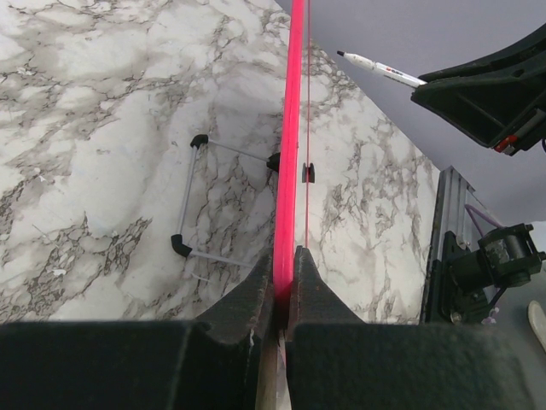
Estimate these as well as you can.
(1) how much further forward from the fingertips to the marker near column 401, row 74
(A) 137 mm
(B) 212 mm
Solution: B
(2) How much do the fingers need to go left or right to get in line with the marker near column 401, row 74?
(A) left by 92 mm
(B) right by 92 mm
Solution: B
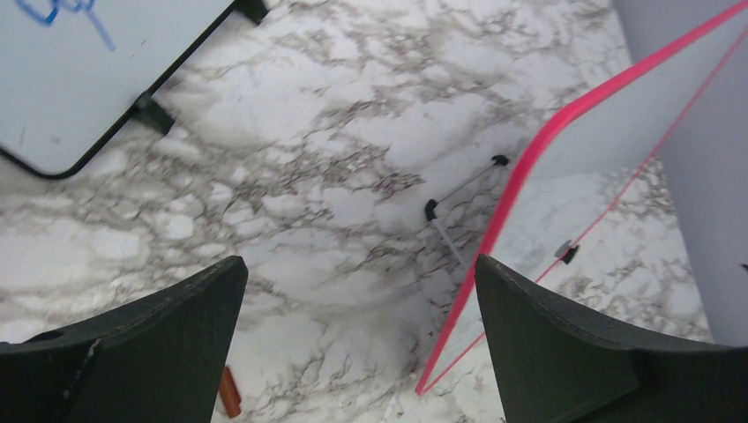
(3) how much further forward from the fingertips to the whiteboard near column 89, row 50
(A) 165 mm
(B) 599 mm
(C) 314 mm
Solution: A
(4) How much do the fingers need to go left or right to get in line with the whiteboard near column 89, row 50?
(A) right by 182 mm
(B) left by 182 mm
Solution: B
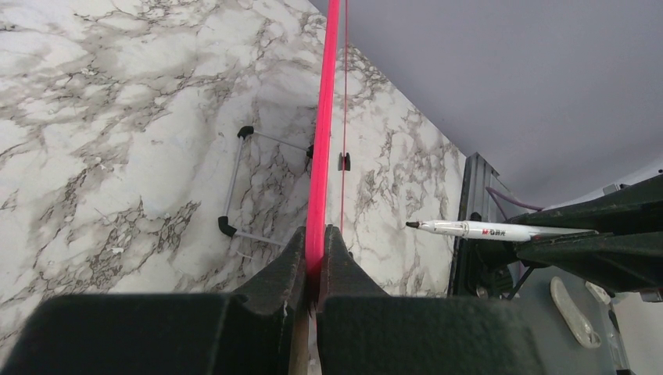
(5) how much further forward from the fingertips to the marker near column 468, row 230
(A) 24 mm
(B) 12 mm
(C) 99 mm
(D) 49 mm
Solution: A
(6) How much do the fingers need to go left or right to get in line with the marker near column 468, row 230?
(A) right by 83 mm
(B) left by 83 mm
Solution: A
